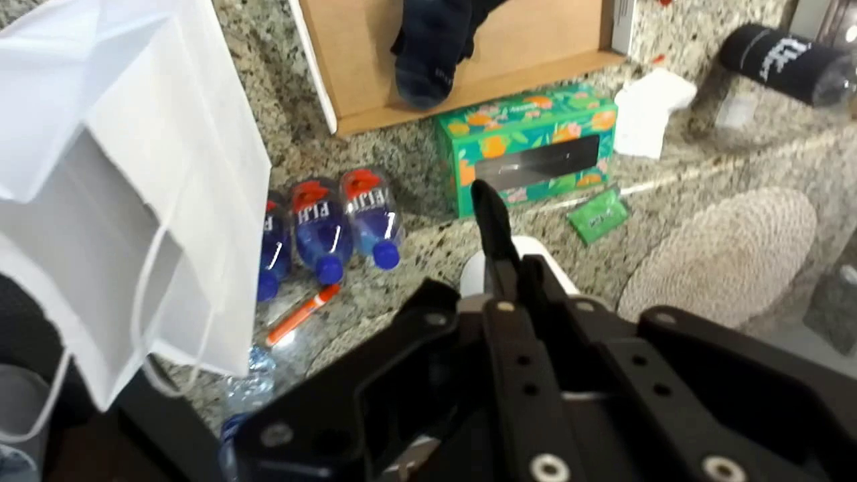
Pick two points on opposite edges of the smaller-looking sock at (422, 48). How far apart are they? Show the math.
Real span ≈ 7.5 cm
Edge pixels: (396, 41), (459, 58)
Apparent span = √((459 - 396)² + (58 - 41)²) = 65 px
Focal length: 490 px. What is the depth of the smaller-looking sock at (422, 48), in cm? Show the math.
Distance = focal length · real span / apparent span = 490 · 7.5 / 65 = 56.5 cm
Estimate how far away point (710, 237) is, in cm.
79.8
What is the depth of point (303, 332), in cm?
68.8
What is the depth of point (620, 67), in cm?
68.9
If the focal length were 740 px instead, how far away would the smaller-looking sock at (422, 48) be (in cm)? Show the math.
Distance = focal length · real span / apparent span = 740 · 7.5 / 65 = 85.4 cm
